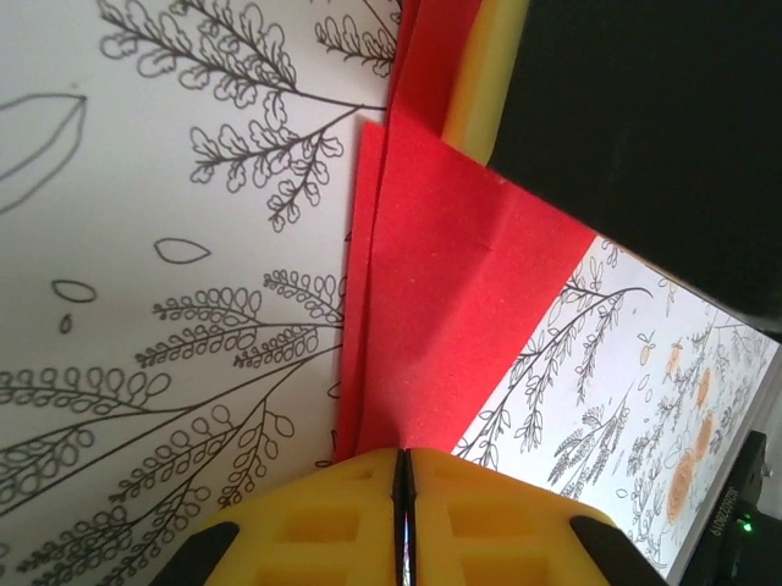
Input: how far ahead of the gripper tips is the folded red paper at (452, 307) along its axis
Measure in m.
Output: 0.019 m
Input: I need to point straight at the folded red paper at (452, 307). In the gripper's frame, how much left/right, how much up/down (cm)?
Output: Right 1.0 cm / up 2.6 cm
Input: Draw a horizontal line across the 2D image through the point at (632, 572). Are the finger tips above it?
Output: Yes
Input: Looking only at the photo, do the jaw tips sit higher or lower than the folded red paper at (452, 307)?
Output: Lower
